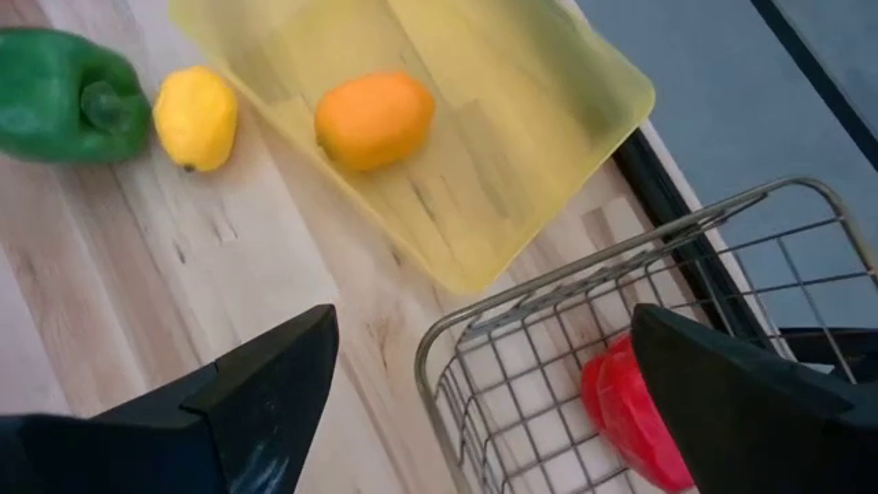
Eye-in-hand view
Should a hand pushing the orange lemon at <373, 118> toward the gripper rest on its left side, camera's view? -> yes
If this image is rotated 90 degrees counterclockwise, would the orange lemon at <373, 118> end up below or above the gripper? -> below
